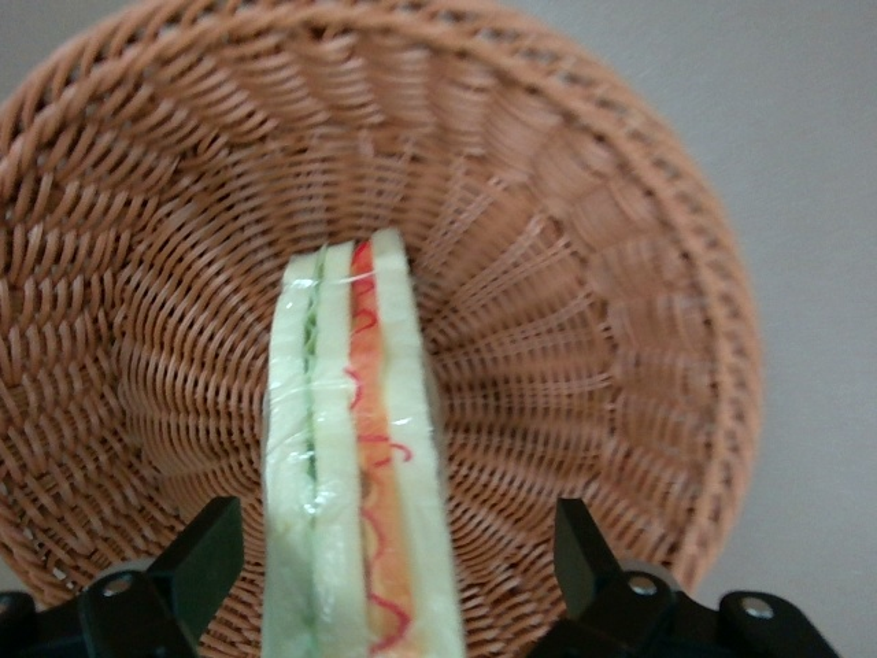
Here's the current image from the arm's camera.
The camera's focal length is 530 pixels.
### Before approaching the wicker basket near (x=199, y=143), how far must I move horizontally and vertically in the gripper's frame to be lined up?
left by 3.0 inches, up by 4.6 inches

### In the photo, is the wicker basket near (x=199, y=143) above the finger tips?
yes

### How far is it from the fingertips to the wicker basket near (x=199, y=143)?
5.9 inches

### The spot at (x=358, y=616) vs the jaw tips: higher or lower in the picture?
lower

